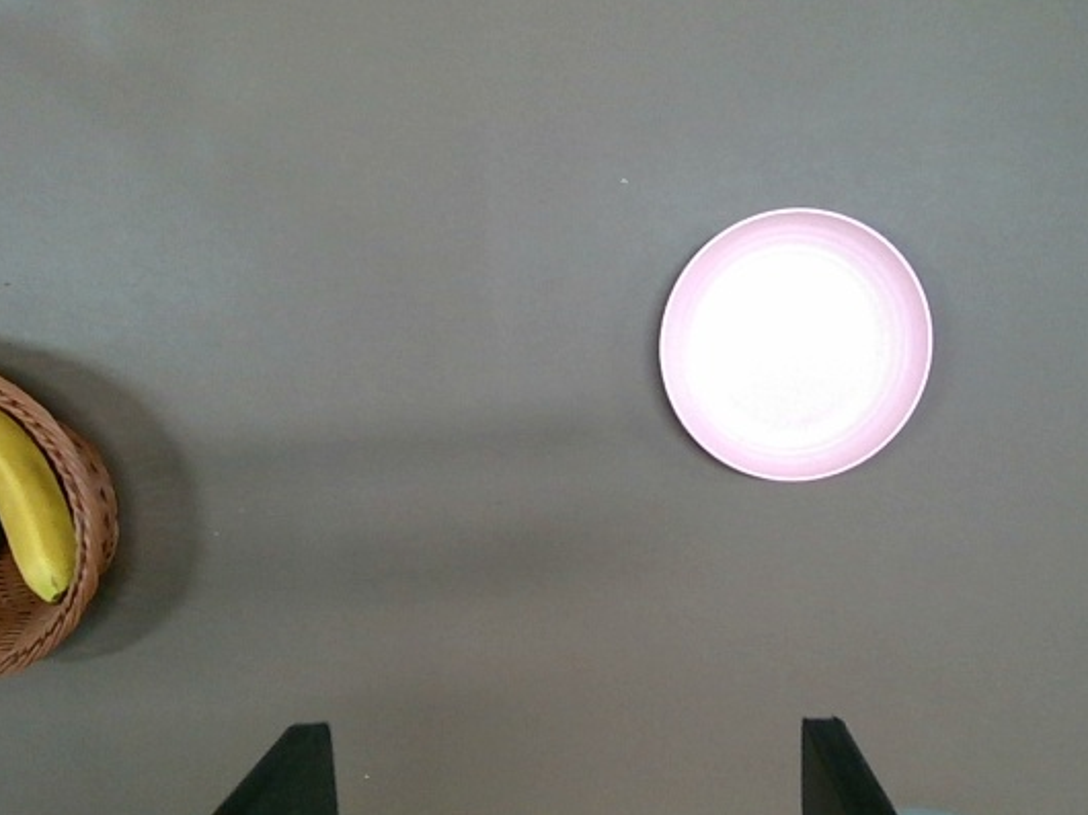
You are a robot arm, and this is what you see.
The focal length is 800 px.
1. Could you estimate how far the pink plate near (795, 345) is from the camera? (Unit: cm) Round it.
59 cm
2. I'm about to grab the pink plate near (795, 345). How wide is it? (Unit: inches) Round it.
8 in
